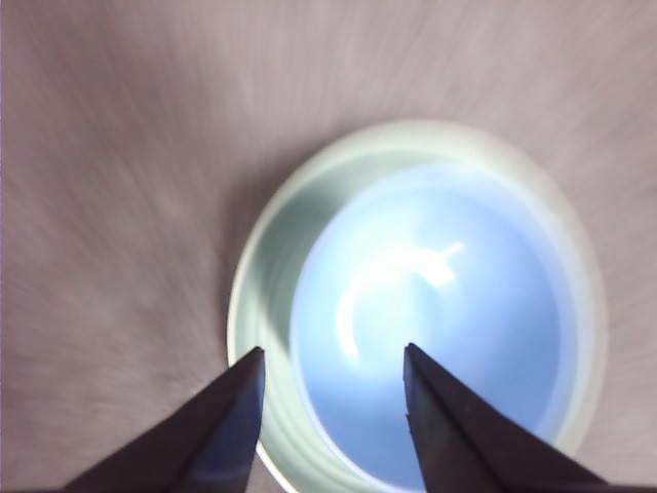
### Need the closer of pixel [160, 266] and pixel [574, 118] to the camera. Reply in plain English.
Pixel [160, 266] is nearer.

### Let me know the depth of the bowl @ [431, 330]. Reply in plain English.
Maybe 27.2 cm.

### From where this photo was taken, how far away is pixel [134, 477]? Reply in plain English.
Depth: 6.9 cm.

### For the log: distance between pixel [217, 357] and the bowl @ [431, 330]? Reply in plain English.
~12.1 cm

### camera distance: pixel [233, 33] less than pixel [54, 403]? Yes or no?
No.

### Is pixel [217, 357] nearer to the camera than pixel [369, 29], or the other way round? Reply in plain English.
Closer: pixel [217, 357]

